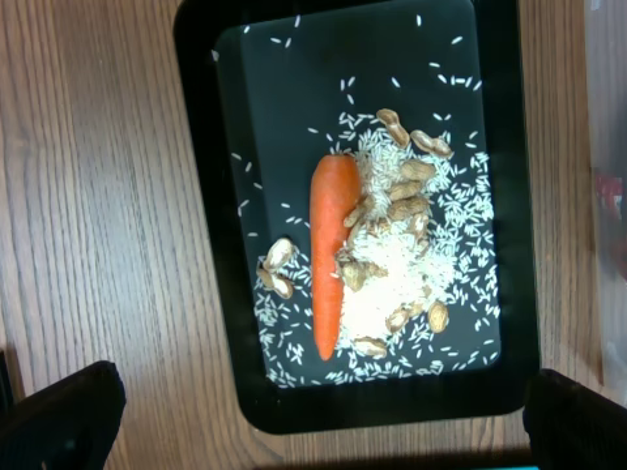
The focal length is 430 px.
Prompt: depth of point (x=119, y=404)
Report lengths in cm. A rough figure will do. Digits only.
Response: 10

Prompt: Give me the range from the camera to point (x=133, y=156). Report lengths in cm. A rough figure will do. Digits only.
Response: 29

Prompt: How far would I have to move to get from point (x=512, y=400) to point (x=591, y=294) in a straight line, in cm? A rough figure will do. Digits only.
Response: 9

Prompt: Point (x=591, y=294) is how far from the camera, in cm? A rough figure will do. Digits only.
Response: 28

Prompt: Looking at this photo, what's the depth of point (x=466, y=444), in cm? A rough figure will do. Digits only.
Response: 30

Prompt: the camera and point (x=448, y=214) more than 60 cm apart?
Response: no

